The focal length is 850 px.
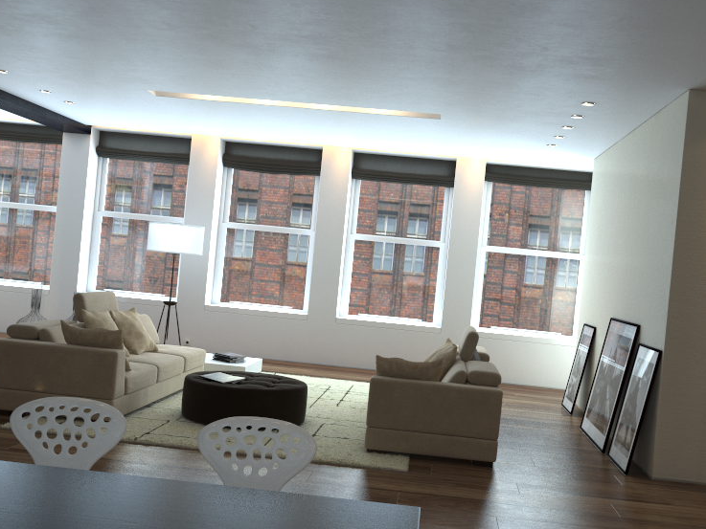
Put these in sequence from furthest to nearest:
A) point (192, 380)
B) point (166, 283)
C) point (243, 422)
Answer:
point (166, 283)
point (192, 380)
point (243, 422)

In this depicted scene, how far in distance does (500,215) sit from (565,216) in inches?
35.5

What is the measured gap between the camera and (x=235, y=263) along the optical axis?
12.2 meters

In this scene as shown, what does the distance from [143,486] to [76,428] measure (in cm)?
76

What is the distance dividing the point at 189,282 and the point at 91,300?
4.07 meters

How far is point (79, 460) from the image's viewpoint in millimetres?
3105

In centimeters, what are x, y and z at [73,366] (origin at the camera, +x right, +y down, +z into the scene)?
(-215, 79, 663)

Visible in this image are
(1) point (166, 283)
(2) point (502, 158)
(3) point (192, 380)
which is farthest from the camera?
(1) point (166, 283)

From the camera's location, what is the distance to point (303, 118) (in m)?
9.50

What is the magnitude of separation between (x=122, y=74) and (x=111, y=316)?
2268mm

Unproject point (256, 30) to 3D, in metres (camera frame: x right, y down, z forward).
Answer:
(-0.67, -1.64, 6.00)

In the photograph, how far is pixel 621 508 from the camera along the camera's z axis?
17.9 ft

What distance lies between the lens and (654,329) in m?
6.72

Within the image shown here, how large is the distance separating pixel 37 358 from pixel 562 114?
16.4 ft

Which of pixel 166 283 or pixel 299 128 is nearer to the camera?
pixel 299 128

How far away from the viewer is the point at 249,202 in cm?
1221

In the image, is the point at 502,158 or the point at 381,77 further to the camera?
the point at 502,158

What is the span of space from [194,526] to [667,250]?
5335 mm

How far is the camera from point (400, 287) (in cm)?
1193

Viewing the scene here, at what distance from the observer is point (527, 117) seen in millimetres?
8146

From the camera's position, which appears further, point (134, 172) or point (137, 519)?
point (134, 172)

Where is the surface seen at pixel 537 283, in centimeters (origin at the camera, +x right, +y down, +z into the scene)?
(258, 27, 1173)

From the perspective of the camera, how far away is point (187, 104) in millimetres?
9388
